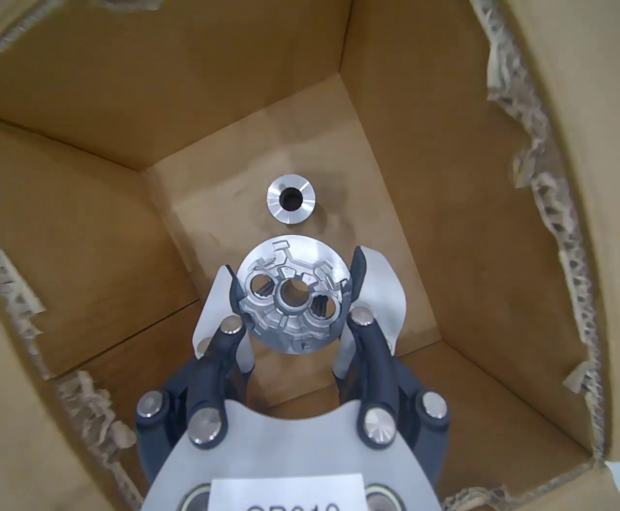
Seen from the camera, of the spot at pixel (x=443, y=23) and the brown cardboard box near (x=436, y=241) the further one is the brown cardboard box near (x=436, y=241).
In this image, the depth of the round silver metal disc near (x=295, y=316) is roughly 13 centimeters.
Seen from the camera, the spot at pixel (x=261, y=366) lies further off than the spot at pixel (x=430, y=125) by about 12 centimeters.
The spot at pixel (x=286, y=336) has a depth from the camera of 14 centimeters.
